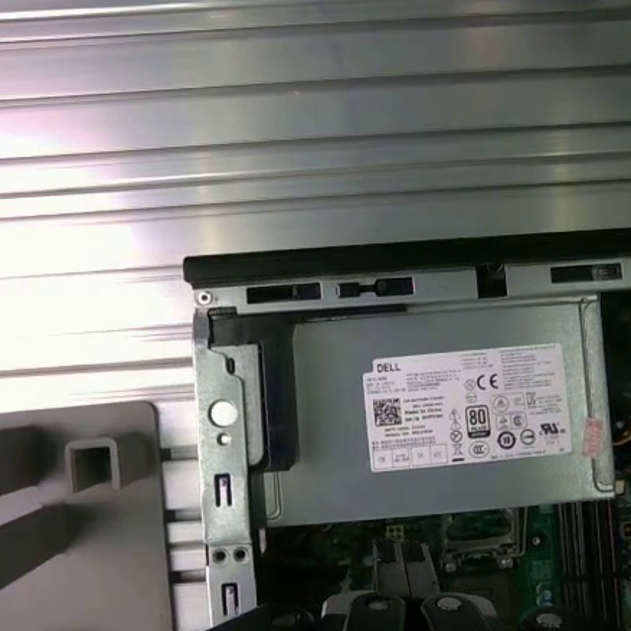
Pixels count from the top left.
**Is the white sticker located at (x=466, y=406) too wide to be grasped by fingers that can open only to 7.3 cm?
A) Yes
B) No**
B

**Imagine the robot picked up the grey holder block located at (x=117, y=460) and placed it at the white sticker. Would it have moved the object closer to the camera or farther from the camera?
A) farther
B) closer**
B

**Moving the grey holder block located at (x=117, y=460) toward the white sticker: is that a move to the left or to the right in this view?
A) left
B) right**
B

